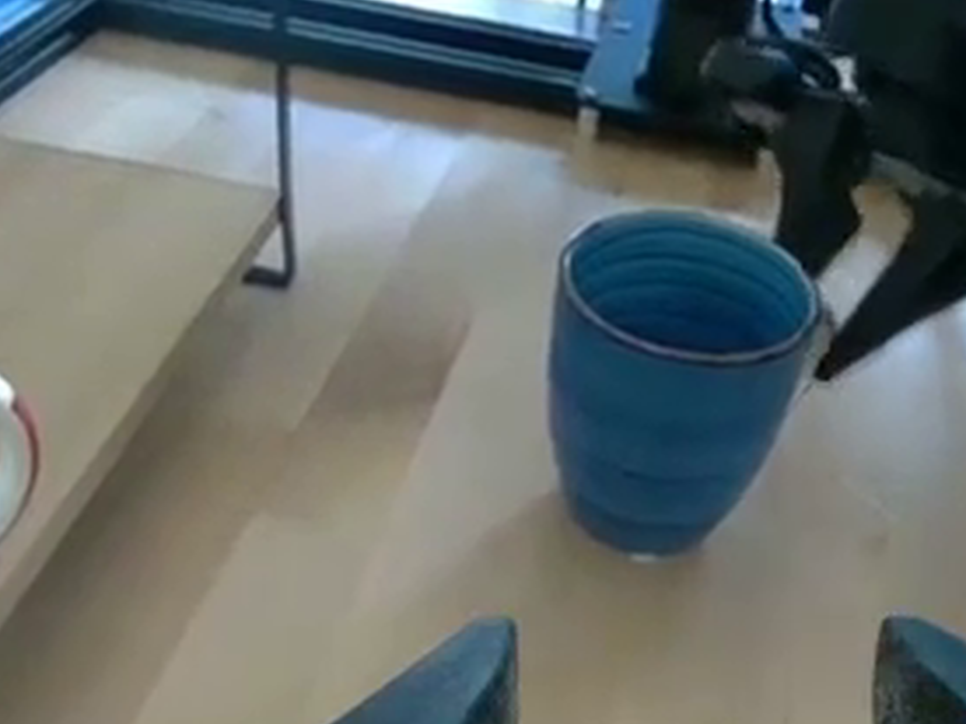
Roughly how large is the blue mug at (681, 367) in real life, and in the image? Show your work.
Real size ≈ 12.1 cm
Edge pixels: (658, 553), (700, 217)
Size in pixels = √((700 - 658)² + (553 - 217)²) = 339 px
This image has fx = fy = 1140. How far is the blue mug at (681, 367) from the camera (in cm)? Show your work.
Distance = focal length · real size / size in pixels = 1140 · 12.1 / 339 = 40.7 cm
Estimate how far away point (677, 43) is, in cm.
63.9
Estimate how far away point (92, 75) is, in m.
0.646
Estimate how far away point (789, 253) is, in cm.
42.9
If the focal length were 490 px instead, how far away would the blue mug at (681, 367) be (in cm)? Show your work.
Distance = focal length · real size / size in pixels = 490 · 12.1 / 339 = 17.5 cm
